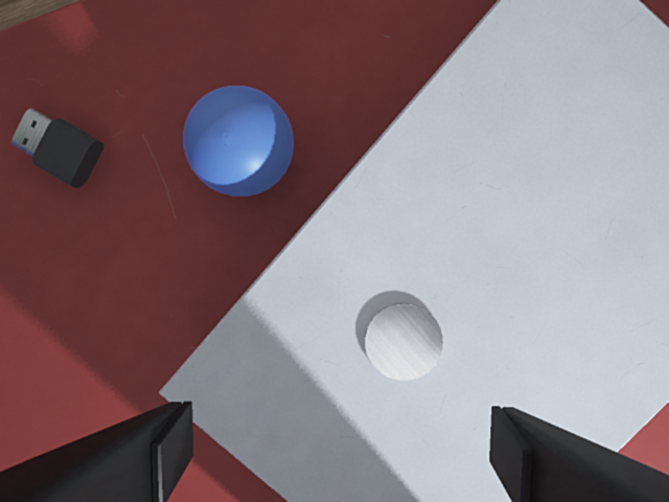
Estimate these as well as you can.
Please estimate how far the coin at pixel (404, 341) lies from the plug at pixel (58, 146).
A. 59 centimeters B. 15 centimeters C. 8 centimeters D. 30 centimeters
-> B
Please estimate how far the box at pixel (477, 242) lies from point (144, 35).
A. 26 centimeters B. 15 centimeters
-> B
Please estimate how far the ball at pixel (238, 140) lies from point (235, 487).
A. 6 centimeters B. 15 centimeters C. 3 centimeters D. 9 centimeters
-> B
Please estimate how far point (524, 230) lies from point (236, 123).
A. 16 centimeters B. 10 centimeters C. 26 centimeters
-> B
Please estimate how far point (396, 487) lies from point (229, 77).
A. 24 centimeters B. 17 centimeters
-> B
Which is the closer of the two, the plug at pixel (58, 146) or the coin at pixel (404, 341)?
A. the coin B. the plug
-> A
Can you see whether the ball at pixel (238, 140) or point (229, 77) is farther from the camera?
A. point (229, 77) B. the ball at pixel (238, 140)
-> A
